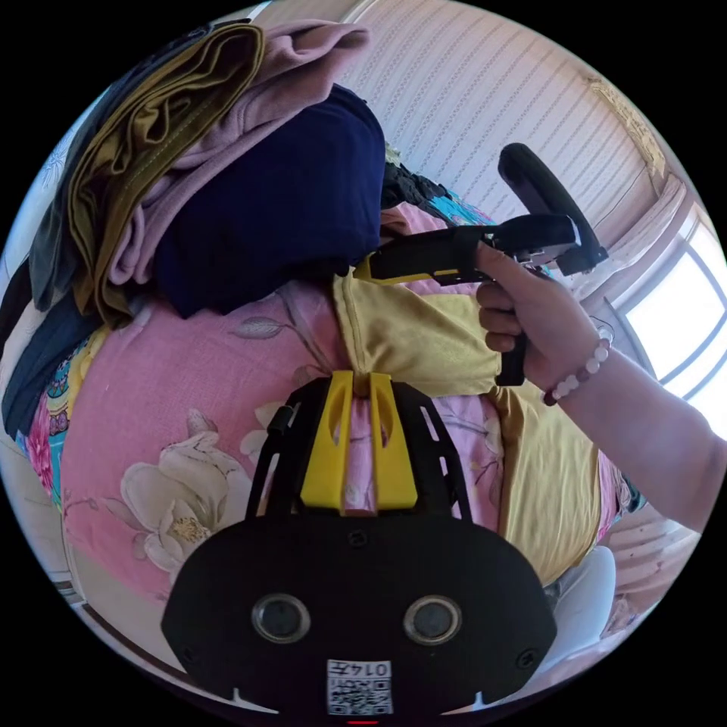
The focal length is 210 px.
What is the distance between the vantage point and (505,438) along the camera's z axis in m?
0.223

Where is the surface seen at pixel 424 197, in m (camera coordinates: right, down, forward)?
(0.262, -0.767, 0.736)

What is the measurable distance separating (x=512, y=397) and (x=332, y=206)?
295 mm

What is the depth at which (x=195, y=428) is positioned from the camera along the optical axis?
116 mm

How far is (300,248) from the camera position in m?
0.133

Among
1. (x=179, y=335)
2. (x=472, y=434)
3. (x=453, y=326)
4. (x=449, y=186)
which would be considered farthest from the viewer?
(x=449, y=186)

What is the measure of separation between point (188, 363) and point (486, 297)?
0.231 meters

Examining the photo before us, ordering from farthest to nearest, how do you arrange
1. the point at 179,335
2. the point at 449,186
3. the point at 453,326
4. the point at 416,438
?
the point at 449,186
the point at 453,326
the point at 179,335
the point at 416,438

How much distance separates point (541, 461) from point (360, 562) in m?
0.352

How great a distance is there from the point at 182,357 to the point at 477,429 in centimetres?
29.7

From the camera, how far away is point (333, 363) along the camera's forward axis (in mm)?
186

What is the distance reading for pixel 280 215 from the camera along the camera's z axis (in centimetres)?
11.3

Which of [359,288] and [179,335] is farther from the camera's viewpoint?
[359,288]

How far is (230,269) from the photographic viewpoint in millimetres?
126

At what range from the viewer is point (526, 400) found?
279mm

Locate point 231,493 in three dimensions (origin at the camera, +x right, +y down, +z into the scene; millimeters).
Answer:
(-88, 81, 110)

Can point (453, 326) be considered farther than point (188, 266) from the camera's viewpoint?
Yes

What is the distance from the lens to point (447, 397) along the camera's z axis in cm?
21.9

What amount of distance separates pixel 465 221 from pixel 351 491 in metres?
1.172

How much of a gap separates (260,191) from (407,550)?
0.192 metres

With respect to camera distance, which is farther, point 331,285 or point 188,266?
point 331,285

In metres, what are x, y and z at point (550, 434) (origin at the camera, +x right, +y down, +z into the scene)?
(0.325, 0.111, 0.279)

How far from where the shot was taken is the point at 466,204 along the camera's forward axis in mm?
1244
